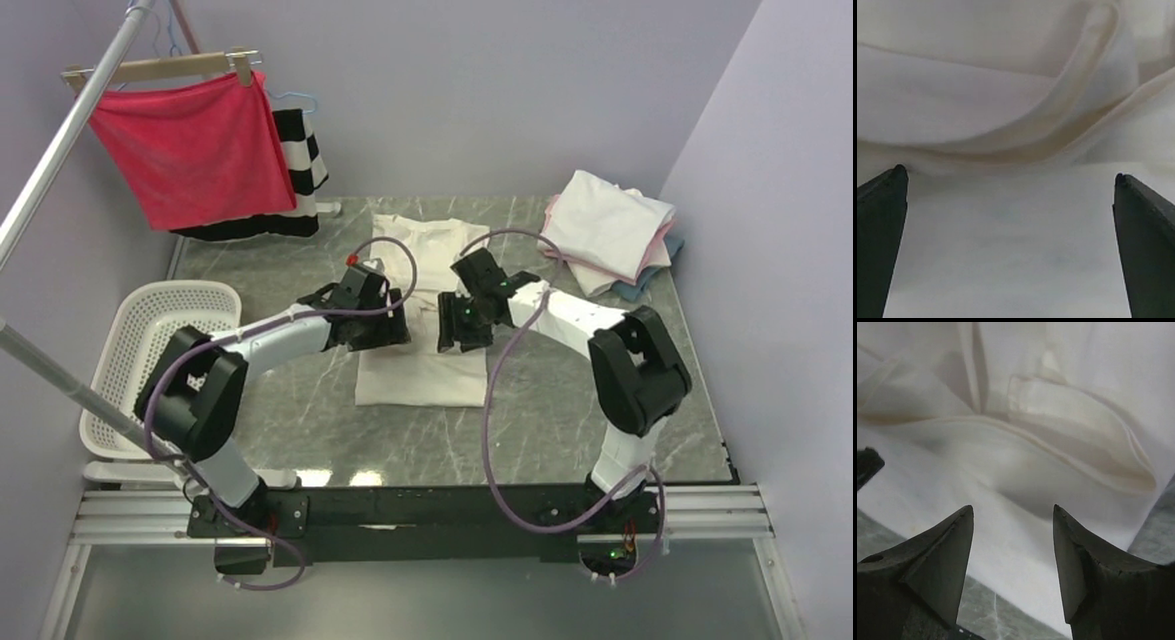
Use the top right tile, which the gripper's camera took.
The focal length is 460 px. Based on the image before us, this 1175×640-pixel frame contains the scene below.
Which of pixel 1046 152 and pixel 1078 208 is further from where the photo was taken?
pixel 1078 208

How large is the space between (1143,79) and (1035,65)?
5.3 centimetres

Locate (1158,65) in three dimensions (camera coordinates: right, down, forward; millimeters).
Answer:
(65, -43, 206)

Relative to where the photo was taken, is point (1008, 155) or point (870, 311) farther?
point (1008, 155)

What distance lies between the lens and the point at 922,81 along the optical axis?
163 millimetres

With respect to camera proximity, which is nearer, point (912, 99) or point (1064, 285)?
point (912, 99)

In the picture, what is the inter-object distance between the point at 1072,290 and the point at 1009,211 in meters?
0.053

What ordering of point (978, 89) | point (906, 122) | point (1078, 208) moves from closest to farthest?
1. point (906, 122)
2. point (978, 89)
3. point (1078, 208)

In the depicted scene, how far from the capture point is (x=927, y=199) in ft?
0.592

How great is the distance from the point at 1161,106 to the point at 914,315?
13.4 centimetres

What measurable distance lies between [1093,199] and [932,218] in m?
0.069

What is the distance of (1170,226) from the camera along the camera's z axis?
0.098 m

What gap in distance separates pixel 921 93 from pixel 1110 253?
0.116 metres

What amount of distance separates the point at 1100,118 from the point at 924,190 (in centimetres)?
7.5

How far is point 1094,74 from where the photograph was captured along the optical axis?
0.156 metres

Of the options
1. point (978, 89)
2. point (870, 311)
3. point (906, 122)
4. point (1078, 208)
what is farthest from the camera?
point (1078, 208)

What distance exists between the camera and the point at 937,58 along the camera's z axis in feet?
0.566

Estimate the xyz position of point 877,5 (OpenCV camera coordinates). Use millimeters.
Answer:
(-48, -54, 158)

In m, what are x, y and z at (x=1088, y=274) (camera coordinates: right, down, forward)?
(0.034, 0.053, 0.215)

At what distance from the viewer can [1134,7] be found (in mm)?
191

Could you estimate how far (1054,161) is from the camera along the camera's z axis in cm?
16.4

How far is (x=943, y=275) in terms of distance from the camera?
0.634 feet

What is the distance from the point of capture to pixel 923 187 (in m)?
0.184
